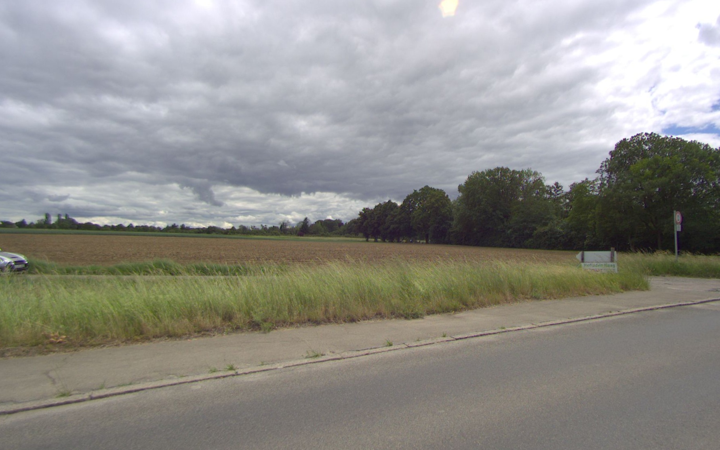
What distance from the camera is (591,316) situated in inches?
300

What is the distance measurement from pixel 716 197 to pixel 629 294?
83342 mm

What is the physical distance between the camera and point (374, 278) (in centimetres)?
858

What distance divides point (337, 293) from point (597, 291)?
25.9ft

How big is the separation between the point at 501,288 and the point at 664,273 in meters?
13.3

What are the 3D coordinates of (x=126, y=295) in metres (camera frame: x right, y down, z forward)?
(-3.70, 1.07, 6.32)

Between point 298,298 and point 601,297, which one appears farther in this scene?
point 601,297

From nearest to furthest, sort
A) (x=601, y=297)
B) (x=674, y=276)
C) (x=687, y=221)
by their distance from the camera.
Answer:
(x=601, y=297) → (x=674, y=276) → (x=687, y=221)

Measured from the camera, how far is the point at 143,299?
21.1 feet

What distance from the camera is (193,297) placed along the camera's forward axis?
21.5 feet

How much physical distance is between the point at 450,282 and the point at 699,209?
89034 mm

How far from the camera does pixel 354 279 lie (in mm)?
7983

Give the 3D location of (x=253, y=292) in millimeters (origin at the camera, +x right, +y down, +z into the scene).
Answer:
(-1871, 1135, 6998)

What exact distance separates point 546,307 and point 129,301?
800 centimetres

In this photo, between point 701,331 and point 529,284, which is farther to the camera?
point 529,284

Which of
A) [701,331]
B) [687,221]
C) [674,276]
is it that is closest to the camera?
[701,331]

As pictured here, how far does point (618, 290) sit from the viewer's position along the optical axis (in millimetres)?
11320

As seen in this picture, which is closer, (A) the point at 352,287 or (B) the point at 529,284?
(A) the point at 352,287

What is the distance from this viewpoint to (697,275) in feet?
56.5

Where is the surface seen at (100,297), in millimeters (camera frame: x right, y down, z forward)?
(-3963, 1068, 6112)

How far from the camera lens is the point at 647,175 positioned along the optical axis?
256 feet

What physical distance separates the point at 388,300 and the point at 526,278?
4.48 metres

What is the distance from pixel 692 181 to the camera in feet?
243
